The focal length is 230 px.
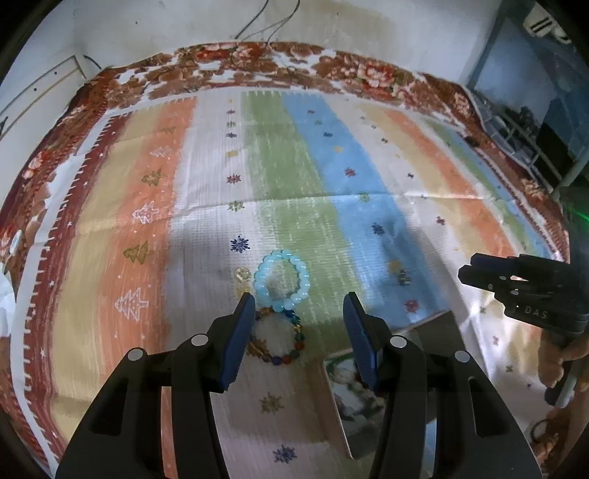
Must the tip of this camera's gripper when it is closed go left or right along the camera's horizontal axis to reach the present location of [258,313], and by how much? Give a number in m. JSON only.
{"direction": "left", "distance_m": 0.041}

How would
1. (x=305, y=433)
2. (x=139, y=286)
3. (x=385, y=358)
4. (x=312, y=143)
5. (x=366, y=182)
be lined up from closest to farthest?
1. (x=385, y=358)
2. (x=305, y=433)
3. (x=139, y=286)
4. (x=366, y=182)
5. (x=312, y=143)

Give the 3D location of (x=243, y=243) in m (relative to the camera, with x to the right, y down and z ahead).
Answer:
(-0.065, 0.000, 0.265)

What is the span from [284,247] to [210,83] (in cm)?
60.4

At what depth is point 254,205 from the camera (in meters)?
0.30

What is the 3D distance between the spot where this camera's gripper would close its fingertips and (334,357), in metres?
0.06

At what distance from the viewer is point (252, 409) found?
6.48 inches

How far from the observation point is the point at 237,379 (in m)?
0.18

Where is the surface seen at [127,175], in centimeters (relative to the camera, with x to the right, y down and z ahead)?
(-29.1, -11.5, 29.2)

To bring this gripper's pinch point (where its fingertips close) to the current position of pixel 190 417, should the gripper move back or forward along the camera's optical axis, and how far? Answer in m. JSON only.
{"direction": "back", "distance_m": 0.089}

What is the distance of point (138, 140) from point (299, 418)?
0.53m

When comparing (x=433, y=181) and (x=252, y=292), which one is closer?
(x=252, y=292)

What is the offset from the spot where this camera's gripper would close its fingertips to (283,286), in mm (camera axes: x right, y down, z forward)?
(-17, 12, 116)

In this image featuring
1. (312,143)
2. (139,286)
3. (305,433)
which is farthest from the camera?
(312,143)

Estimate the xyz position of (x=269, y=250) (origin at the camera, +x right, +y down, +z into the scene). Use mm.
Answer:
(-35, 9, 267)

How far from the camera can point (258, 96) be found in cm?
49.3

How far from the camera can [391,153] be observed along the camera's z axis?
0.44 m

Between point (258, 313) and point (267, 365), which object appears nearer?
point (267, 365)

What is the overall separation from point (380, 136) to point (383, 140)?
0.01 m

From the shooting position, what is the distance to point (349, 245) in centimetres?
29.0

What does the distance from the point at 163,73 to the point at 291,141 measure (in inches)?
24.90

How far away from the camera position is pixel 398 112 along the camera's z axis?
0.62 m

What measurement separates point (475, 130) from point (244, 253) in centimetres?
122.4

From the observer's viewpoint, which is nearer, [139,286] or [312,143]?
[139,286]

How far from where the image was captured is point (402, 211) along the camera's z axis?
1.125 feet

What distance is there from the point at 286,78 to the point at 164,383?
2.695 ft

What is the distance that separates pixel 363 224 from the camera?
12.33 inches
